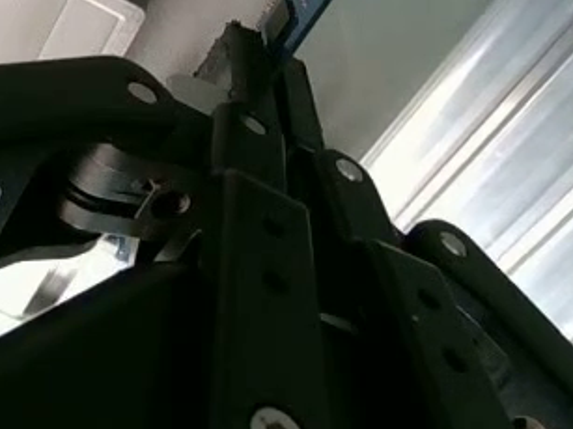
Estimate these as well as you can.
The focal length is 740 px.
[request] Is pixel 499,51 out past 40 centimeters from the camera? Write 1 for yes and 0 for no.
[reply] 0
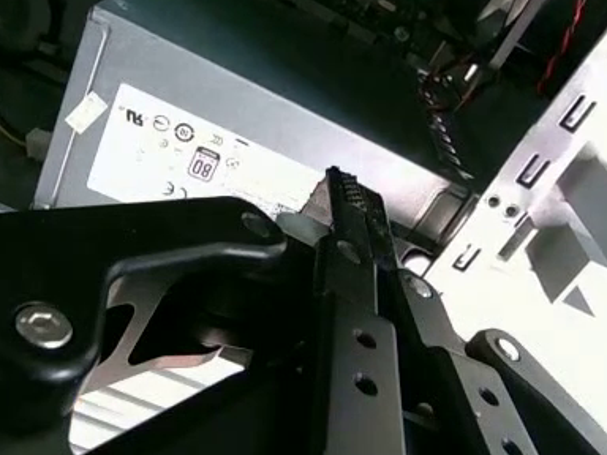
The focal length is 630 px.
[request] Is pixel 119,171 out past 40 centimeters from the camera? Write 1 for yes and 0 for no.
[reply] 0
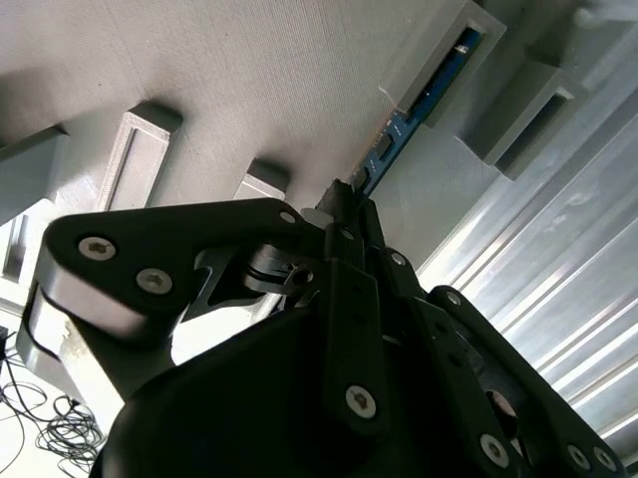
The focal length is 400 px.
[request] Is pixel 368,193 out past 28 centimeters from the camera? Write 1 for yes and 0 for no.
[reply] 0
